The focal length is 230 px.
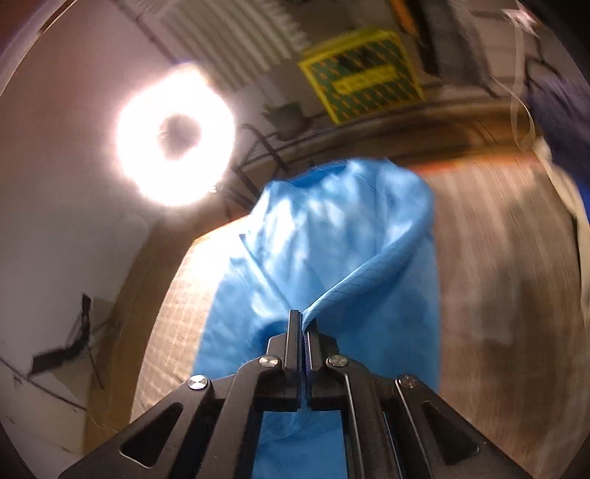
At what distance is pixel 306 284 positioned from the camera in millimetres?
255

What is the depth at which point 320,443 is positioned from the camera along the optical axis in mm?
149

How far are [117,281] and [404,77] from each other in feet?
9.93

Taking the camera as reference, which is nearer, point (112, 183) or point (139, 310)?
point (139, 310)

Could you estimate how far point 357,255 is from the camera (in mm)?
246

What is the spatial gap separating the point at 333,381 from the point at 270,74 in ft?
3.22

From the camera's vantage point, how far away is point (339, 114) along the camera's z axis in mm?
676

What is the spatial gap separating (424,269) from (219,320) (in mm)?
273

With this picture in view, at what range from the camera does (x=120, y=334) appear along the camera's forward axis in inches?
55.88

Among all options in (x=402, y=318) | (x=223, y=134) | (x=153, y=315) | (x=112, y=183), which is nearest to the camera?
(x=402, y=318)

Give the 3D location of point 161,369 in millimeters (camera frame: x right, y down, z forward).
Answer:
(-256, 216, 341)

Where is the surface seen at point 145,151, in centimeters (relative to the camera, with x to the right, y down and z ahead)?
(-37.7, -26.4, 43.8)

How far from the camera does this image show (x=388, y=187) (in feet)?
0.85

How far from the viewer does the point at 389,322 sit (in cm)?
16.9

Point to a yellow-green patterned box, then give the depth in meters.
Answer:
[363,77], 0.531 meters

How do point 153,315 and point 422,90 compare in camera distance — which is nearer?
point 422,90

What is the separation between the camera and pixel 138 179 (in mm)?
459

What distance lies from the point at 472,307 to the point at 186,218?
1.99 m
